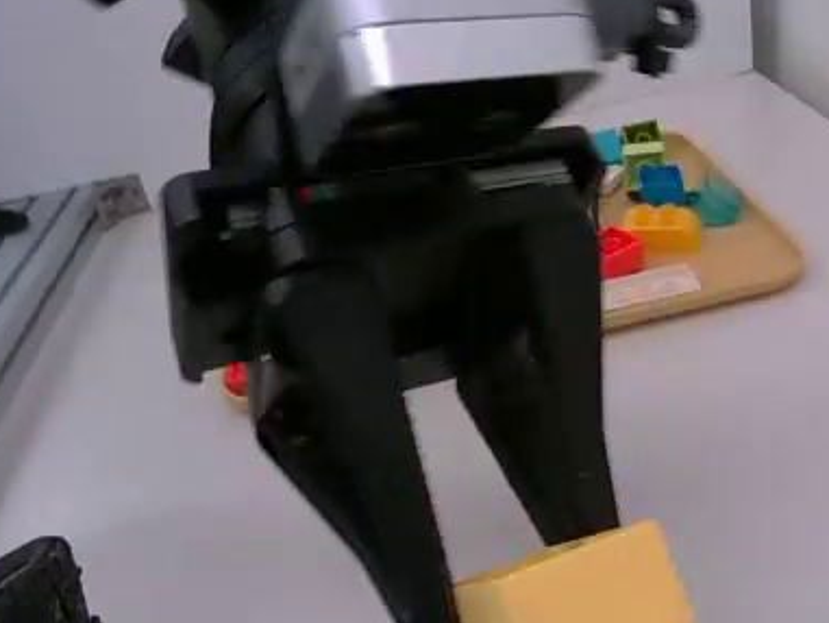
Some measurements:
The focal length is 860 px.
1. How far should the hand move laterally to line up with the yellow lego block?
right 1.3 cm
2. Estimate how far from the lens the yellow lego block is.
13.9 cm
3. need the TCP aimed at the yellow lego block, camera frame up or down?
down
